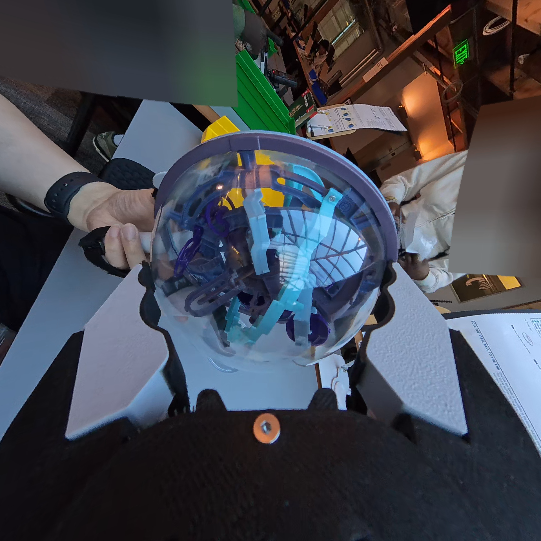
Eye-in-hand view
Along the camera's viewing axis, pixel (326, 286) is thirteen centimetres out.
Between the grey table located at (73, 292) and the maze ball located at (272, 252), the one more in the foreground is the maze ball.
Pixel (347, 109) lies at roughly one hundred nineteen centimetres from the camera.
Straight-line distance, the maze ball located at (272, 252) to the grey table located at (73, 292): thirty-one centimetres.
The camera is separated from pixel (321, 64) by four hundred ten centimetres.
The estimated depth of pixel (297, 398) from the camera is fifty-two centimetres.
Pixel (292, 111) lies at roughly one hundred eighteen centimetres from the camera.
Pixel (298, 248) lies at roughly twelve centimetres from the camera.
